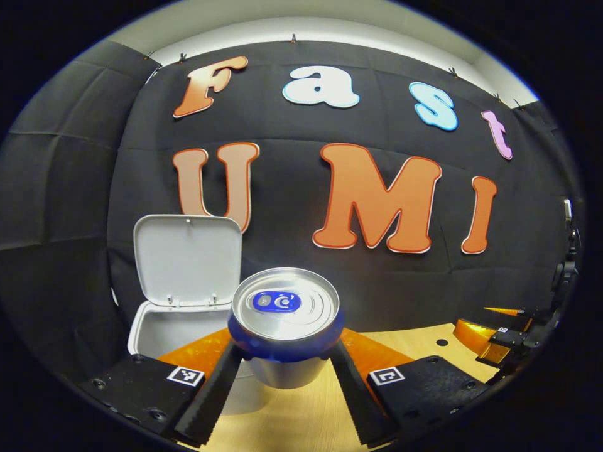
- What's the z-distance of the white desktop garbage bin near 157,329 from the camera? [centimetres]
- about 30.7cm
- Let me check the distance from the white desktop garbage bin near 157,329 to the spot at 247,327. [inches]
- about 16.5in
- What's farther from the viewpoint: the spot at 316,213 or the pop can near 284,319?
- the spot at 316,213
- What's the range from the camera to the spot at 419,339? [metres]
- about 0.582m
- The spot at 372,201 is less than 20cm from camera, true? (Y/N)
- N
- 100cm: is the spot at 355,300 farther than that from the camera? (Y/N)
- N
